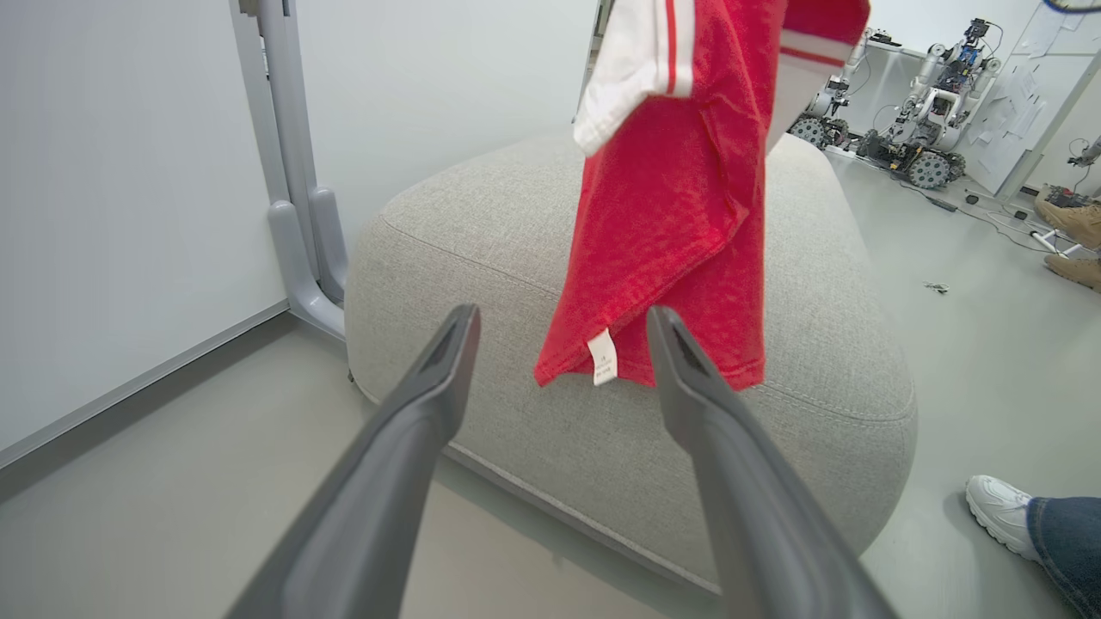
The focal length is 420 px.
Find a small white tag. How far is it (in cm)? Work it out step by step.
Location: (603, 357)
Endpoints: (599, 333), (607, 381)
Span in the image = √((607 - 599)² + (381 - 333)²) = 49 px
True span ≈ 3.3 cm
Depth = focal length × true span / span in the image = 420 × 3.3 / 49 = 28.3 cm
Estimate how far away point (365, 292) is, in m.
0.438
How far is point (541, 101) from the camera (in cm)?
109.6
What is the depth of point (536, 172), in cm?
49.3
